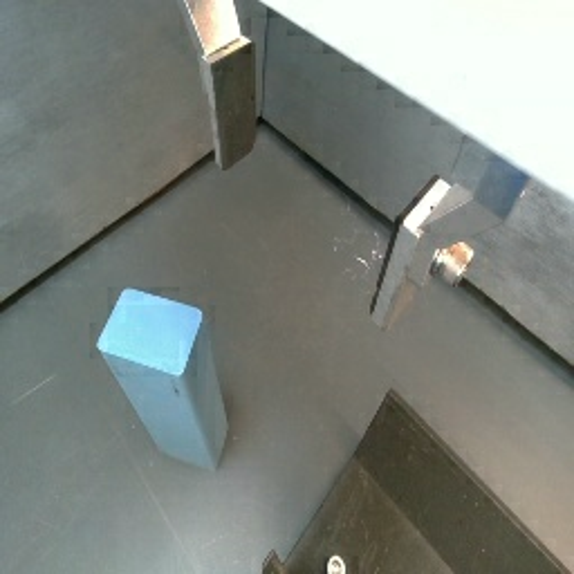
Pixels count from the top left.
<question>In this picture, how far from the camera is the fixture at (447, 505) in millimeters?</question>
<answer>192 millimetres</answer>
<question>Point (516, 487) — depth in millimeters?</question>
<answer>218 millimetres</answer>
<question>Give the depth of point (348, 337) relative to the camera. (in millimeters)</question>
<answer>268 millimetres</answer>
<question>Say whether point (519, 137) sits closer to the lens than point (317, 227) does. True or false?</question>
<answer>true</answer>
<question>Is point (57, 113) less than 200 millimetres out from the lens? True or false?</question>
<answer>false</answer>
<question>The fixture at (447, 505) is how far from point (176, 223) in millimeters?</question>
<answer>268 millimetres</answer>
